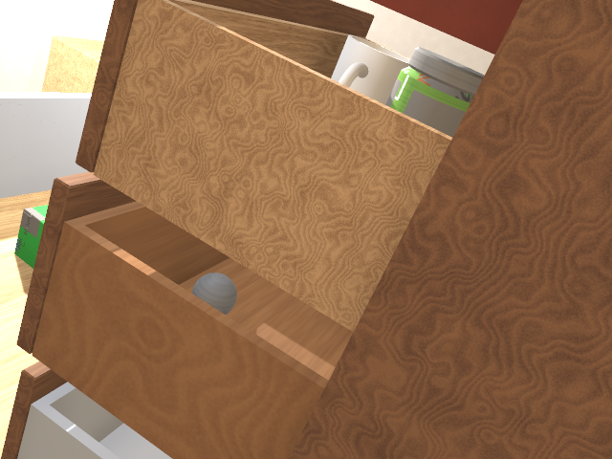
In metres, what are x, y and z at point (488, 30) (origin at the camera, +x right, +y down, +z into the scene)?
(0.070, -0.077, 0.223)

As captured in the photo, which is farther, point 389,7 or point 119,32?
point 119,32

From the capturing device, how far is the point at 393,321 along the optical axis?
247mm

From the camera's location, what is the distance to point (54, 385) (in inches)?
15.82

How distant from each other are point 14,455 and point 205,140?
28.0 centimetres

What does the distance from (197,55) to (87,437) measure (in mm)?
260

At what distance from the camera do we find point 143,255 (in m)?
0.423

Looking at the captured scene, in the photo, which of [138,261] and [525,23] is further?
[138,261]

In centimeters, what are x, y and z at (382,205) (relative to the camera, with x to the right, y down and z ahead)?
(3.4, -1.1, 25.7)

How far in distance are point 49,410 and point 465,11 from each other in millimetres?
352

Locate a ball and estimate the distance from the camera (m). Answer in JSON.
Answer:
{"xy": [216, 292], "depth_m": 0.459}

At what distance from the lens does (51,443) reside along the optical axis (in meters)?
0.387

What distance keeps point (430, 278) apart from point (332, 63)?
0.343 m

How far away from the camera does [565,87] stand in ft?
0.658

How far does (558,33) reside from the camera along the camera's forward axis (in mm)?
198

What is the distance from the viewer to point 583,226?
0.685ft

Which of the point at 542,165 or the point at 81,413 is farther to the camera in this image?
the point at 81,413

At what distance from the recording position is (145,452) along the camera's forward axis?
508 millimetres
